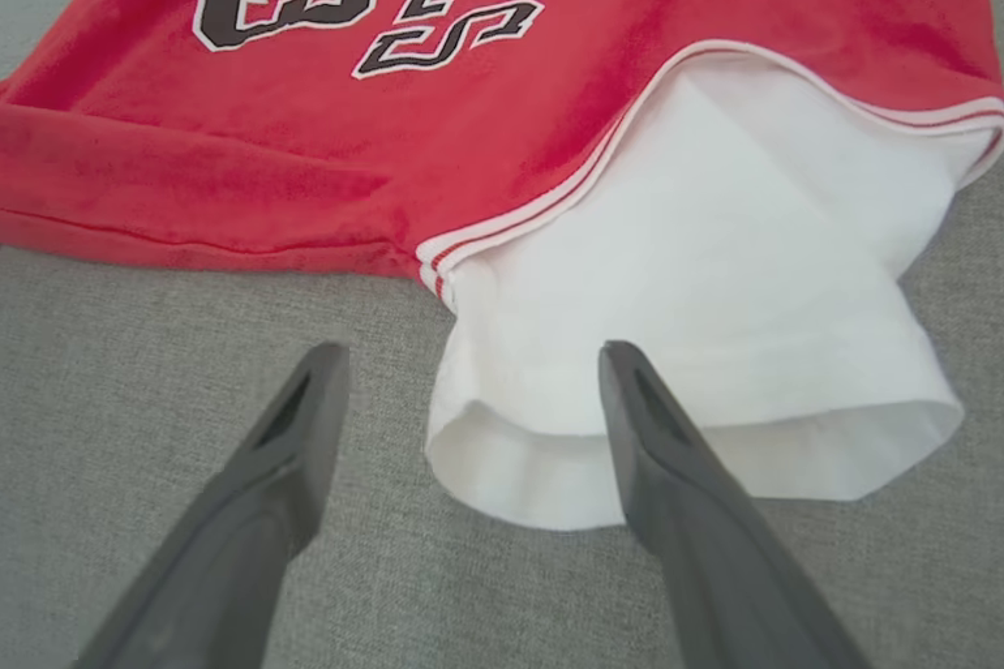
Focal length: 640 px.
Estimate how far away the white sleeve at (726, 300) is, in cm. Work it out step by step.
Actual span ~ 9.8 cm
Opposite edges: (450, 271), (915, 320)
Span in the image = sqrt((915 - 450)**2 + (320 - 271)**2) = 468 px
Distance from the camera = focal length * actual span / span in the image = 640 * 9.8 / 468 = 13.4 cm
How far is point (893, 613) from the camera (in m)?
0.131
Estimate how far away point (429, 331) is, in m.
0.183
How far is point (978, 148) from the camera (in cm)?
14.3
